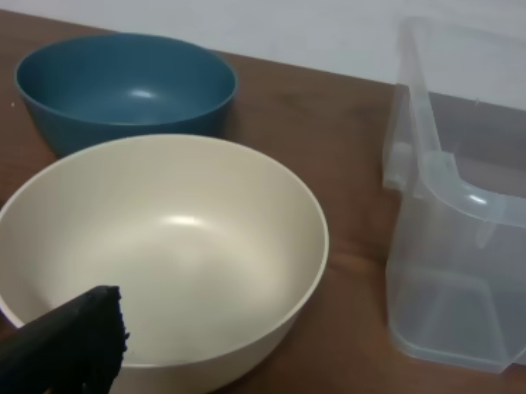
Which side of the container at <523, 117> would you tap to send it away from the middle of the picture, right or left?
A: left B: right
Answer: A
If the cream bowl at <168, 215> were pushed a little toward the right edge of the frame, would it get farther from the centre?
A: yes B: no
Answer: B
